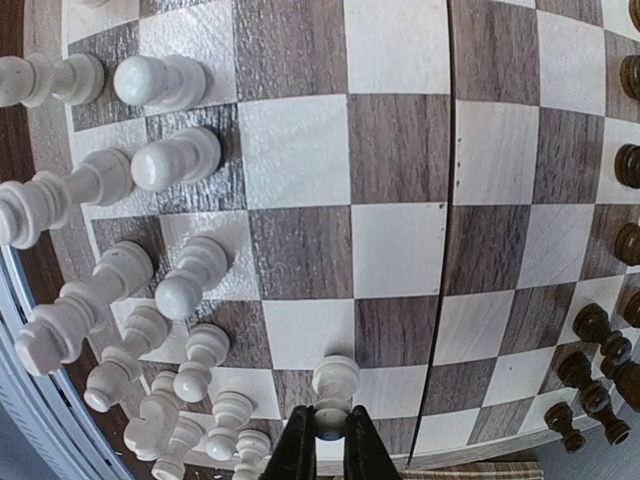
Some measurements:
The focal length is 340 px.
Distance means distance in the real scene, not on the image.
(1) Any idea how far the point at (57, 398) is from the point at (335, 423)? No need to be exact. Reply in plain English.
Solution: Roughly 0.23 meters in a straight line.
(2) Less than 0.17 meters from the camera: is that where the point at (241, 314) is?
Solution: Yep
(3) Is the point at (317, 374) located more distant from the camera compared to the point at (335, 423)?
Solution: Yep
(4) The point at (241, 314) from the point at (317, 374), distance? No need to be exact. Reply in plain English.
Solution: Roughly 0.03 meters in a straight line.
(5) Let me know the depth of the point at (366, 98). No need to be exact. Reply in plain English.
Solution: Its depth is about 0.08 meters.
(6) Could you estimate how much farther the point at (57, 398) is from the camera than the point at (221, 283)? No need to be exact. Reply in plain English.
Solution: That's about 0.07 meters.
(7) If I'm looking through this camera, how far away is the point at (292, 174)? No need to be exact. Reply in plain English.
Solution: Roughly 0.09 meters.
